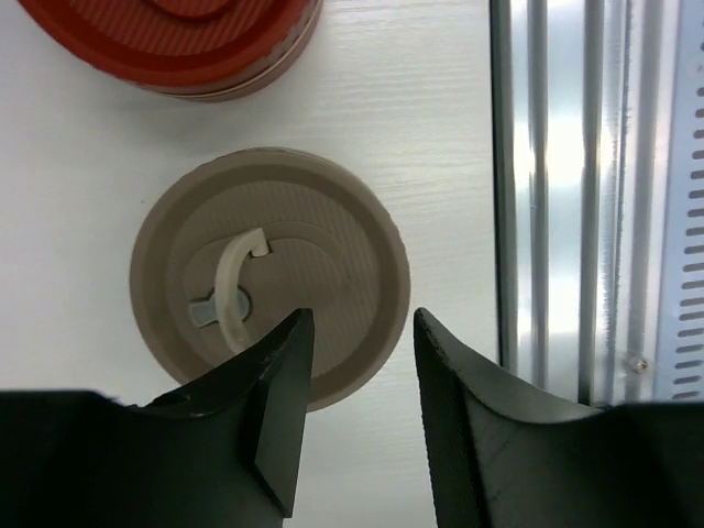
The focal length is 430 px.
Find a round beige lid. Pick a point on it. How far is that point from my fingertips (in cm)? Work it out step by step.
Where the fingertips would meet: pixel (360, 320), depth ≈ 14.9 cm
Round beige lid: pixel (275, 224), depth ≈ 17.3 cm
Ahead = object depth - fingertip depth = 17.3 - 14.9 = 2.4 cm
Right of the fingertips ≈ -3.4 cm
Down from the fingertips ≈ -3.5 cm
Straight-line distance = √(ahead² + right² + down²) = √(2.4² + (-3.4)² + (-3.5)²) = 5.4 cm
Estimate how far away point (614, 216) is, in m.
0.244
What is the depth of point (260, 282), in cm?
17.5
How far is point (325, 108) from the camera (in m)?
0.218
